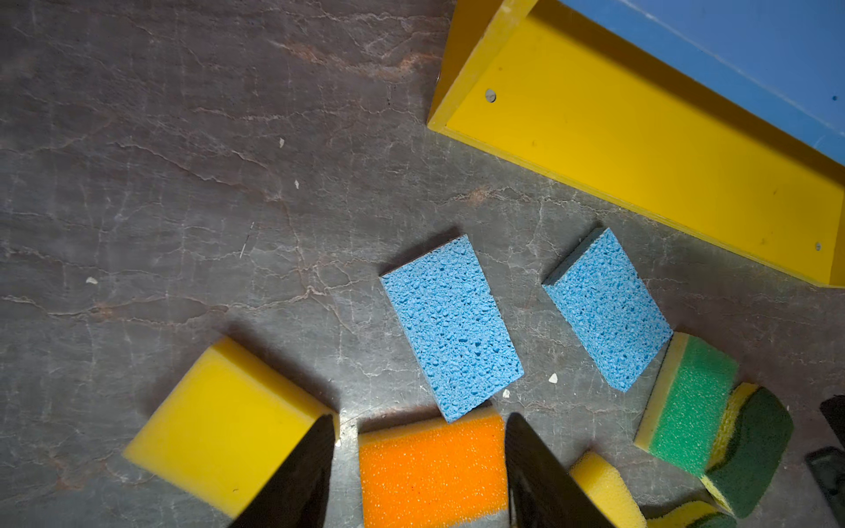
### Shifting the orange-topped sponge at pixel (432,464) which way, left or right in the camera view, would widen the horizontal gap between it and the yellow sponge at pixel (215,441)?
Right.

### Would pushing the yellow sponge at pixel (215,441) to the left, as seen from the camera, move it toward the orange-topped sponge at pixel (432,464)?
No.

